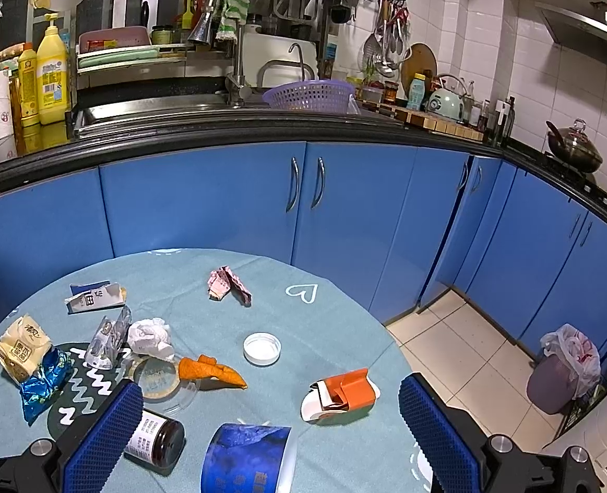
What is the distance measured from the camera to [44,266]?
1.270 ft

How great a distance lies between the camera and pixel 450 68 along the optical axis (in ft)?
4.690

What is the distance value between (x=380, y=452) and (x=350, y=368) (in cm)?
10.5

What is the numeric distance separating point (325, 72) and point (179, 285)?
99.8cm

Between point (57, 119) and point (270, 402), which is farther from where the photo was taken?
point (57, 119)

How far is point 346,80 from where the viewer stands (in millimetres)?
1131

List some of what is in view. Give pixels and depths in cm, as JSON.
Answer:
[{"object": "blue foil wrapper", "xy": [44, 384], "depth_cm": 22.0}, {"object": "tipped blue cup", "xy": [248, 476], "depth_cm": 15.7}, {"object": "white lid", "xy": [261, 348], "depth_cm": 33.5}, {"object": "orange-and-white carton", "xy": [342, 395], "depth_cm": 27.1}, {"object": "dark jar", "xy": [155, 442], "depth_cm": 18.8}]

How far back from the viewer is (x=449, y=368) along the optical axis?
3.704 ft

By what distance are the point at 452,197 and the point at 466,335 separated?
661 mm

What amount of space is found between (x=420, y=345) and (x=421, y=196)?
63.0 centimetres

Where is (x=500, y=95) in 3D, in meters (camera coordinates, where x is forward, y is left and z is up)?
(1.425, -1.123, 0.887)

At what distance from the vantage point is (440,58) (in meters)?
1.448

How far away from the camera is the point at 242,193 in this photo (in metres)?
0.568

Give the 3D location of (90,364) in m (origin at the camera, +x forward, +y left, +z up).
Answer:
(0.272, 0.228, -0.122)

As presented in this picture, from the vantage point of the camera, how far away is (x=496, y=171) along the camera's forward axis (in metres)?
1.225

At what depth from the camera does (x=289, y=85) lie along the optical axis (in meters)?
0.716

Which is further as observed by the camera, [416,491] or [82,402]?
[82,402]

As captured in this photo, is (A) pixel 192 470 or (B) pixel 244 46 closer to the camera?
(A) pixel 192 470
